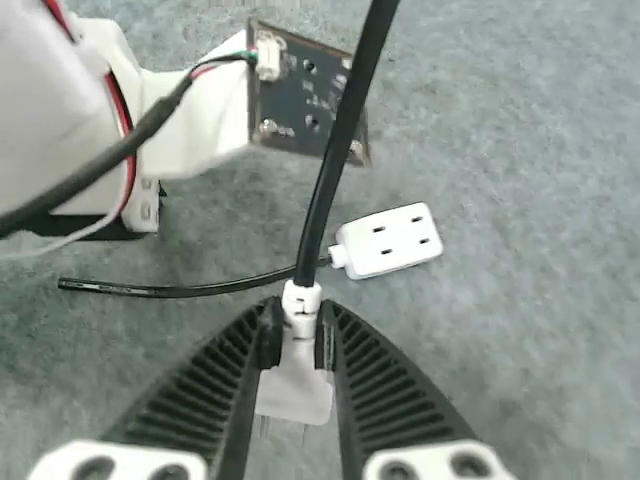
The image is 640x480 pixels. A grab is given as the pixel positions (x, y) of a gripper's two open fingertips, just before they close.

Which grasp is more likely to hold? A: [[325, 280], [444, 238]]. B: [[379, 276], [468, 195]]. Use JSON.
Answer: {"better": "A", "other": "finger_hits_object"}

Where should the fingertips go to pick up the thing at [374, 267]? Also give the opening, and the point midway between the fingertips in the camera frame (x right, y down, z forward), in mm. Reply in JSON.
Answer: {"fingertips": [[366, 200], [397, 291]], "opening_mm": 52, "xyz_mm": [28, 2, 240]}

